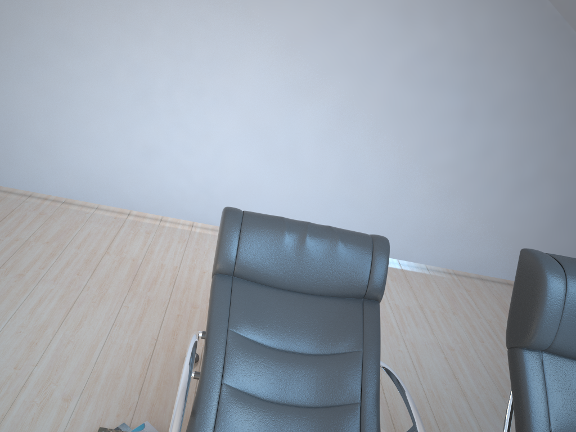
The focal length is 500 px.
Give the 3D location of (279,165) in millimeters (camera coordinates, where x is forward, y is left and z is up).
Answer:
(3804, 66, 388)

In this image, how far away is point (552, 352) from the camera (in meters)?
1.57

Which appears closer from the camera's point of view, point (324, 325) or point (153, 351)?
point (324, 325)

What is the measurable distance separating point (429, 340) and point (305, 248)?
63.5 inches

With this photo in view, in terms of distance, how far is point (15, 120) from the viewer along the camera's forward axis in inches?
141

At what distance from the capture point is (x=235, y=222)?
80.5 inches

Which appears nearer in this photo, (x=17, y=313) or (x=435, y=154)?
(x=17, y=313)

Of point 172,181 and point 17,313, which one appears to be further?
point 172,181

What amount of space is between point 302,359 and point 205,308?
4.08 ft

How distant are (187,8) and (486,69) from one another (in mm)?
2135

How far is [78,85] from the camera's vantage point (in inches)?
138

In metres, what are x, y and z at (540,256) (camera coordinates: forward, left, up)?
(1.56, -0.79, -0.13)

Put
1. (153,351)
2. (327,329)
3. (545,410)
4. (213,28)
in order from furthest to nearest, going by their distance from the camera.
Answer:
1. (213,28)
2. (153,351)
3. (327,329)
4. (545,410)

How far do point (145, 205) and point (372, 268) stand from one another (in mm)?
2338

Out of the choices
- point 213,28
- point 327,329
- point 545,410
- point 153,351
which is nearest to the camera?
point 545,410

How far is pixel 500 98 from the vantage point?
3662 millimetres

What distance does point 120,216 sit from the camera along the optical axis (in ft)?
12.6

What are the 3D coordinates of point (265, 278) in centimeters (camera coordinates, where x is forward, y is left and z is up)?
(205, 9, -26)

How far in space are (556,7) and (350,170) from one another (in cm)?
178

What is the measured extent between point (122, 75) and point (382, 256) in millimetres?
2376

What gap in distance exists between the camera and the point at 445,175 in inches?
153

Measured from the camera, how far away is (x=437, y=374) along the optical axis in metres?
2.95

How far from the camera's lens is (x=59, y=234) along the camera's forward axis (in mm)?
3418
